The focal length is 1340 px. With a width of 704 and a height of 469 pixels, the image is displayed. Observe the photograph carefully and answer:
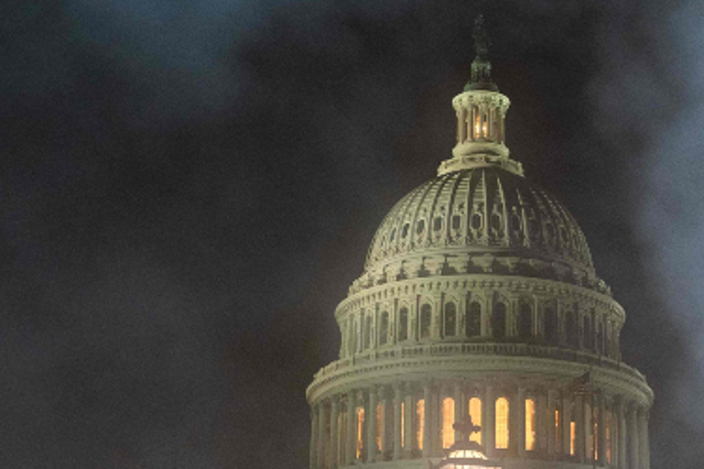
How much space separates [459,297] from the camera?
77.4 m

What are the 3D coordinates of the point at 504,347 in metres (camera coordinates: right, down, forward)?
(8.54, 6.41, 74.92)

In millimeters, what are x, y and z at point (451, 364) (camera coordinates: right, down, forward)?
(5598, 7342, 75045)

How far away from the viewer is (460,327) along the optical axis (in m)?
76.8

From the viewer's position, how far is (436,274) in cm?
7790

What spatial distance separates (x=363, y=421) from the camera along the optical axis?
7818 cm

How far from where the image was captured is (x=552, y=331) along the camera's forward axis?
7736cm

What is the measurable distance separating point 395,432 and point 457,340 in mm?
6197

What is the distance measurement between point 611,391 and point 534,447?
6554 mm

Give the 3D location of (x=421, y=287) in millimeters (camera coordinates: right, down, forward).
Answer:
(4092, 3172, 78357)

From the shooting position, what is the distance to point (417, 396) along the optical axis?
75973mm

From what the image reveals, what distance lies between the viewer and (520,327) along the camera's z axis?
76881 millimetres

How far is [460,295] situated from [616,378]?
33.5ft

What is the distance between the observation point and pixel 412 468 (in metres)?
73.2

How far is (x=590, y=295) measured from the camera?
259 ft

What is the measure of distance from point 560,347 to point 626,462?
772cm

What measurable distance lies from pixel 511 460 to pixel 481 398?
3.93m

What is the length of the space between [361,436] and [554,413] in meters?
11.3
